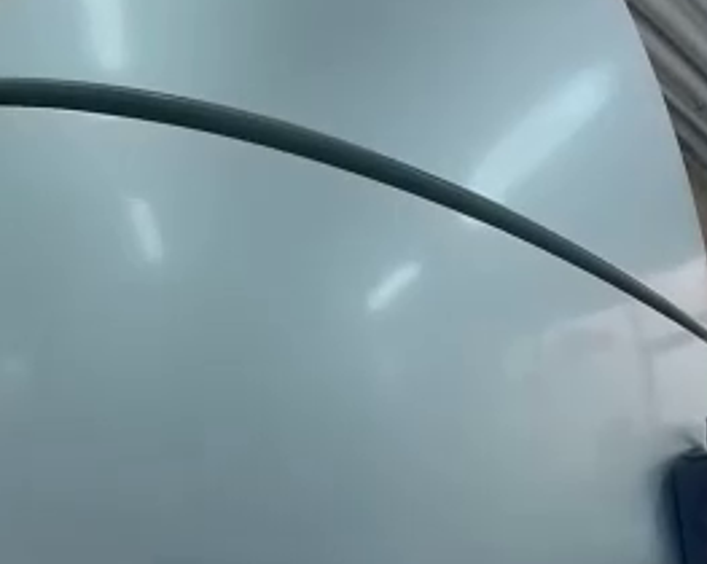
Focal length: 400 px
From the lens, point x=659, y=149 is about 32.9 centimeters away.
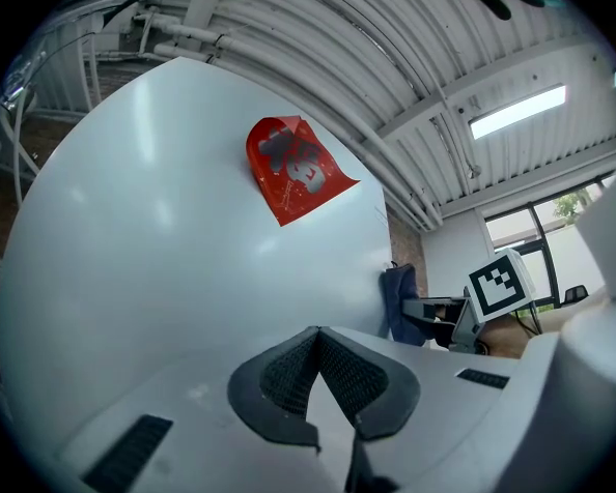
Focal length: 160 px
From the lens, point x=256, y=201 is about 14.5 centimeters away.
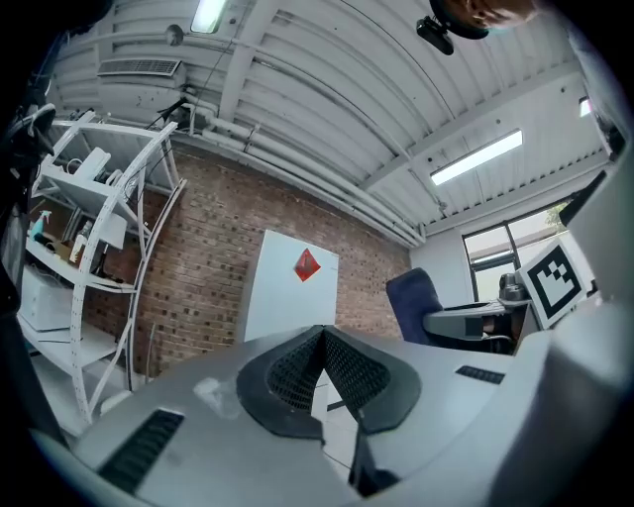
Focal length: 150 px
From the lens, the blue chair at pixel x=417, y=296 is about 17.5 centimeters away.
